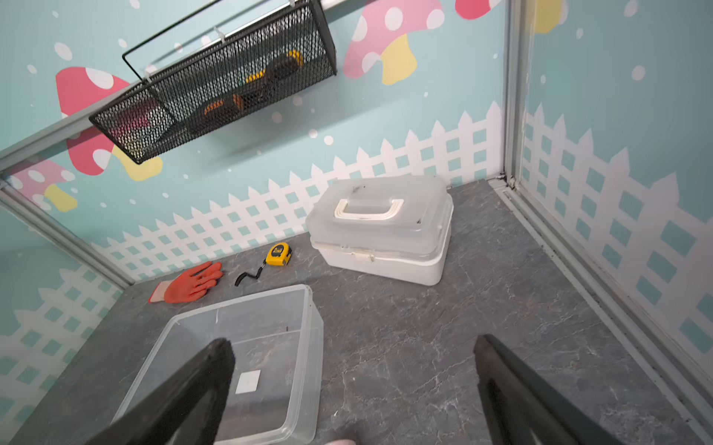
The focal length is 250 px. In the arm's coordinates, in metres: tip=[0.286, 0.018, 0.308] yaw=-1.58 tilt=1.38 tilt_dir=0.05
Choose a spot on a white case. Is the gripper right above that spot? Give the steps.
White case: at (382, 231)
Going straight down, the gripper lands: below the picture
Offset right in the picture ≈ -0.011 m
Offset up in the picture ≈ 0.272 m
Picture right, in the arm's axes = (cos(yaw), sin(yaw)) = (cos(-1.58), sin(-1.58)) = (-0.009, -1.000)
Picture up, in the arm's axes = (-sin(yaw), cos(yaw)) = (1.000, -0.009)
Move = offset right × picture right + offset up × picture up = -0.011 × (-0.009, -1.000) + 0.272 × (1.000, -0.009) = (0.272, 0.009) m
Target = tip + move = (0.286, 0.018) + (0.272, 0.009) = (0.558, 0.027) m
Length of the move = √(0.272² + 0.009²) = 0.272 m
Lined up (within 0.02 m)? 0.272 ≥ 0.02, so no
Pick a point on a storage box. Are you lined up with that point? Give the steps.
Storage box: at (309, 307)
Going straight down, the gripper lands: below the picture
Offset right in the picture ≈ -0.149 m
Offset up in the picture ≈ 0.187 m
Picture right, in the arm's axes = (cos(yaw), sin(yaw)) = (cos(-1.58), sin(-1.58)) = (-0.009, -1.000)
Picture up, in the arm's axes = (-sin(yaw), cos(yaw)) = (1.000, -0.009)
Move = offset right × picture right + offset up × picture up = -0.149 × (-0.009, -1.000) + 0.187 × (1.000, -0.009) = (0.188, 0.147) m
Target = tip + move = (0.286, 0.018) + (0.188, 0.147) = (0.474, 0.165) m
Length of the move = √(0.188² + 0.147²) = 0.239 m
Lined up (within 0.02 m)? 0.239 ≥ 0.02, so no
